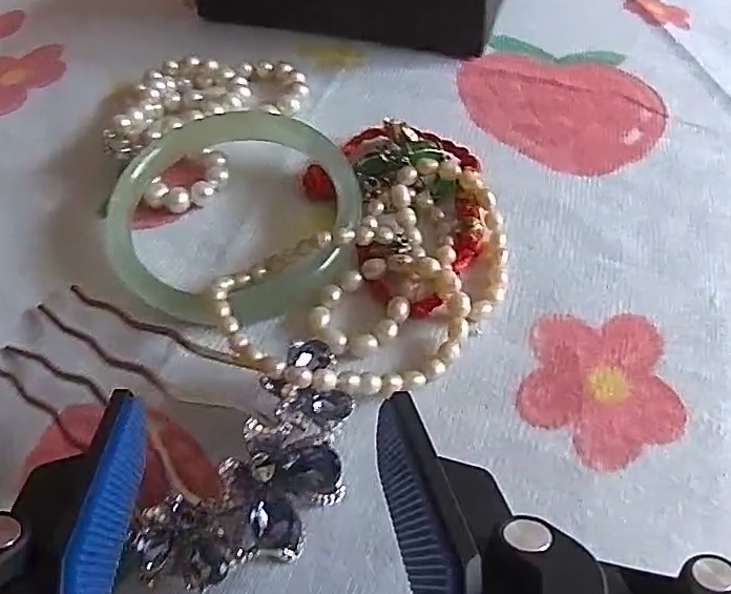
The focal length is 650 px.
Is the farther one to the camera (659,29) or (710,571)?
(659,29)

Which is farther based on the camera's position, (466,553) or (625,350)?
(625,350)

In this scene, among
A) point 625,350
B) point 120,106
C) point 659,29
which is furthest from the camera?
point 659,29

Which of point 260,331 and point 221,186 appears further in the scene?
point 221,186

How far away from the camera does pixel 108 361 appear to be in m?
0.154

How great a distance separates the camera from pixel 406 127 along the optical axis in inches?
7.53

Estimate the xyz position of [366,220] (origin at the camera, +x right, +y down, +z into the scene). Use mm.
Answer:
(0, -20, 172)

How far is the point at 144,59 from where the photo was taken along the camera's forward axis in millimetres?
243

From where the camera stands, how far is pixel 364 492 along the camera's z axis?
13.4cm

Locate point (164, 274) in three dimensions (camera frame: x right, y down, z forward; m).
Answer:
(-0.055, -0.006, 0.171)

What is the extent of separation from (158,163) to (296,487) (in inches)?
4.25

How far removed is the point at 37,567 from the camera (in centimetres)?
7.0

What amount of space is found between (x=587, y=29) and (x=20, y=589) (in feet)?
0.899

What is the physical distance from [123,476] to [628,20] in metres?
0.272

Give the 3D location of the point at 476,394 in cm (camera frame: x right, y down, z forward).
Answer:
(2.6, 2.3, 14.9)

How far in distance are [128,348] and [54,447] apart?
0.032 metres

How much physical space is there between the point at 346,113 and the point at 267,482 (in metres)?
0.134

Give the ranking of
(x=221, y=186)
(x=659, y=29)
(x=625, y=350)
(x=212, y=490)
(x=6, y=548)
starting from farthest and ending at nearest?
(x=659, y=29) → (x=221, y=186) → (x=625, y=350) → (x=212, y=490) → (x=6, y=548)

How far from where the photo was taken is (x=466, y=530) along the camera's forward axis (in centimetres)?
8.3

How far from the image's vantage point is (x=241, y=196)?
19.0 cm

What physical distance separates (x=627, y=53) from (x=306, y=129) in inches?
5.78

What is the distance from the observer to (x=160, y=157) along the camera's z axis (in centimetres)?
18.4

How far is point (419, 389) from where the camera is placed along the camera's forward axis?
15.0 cm
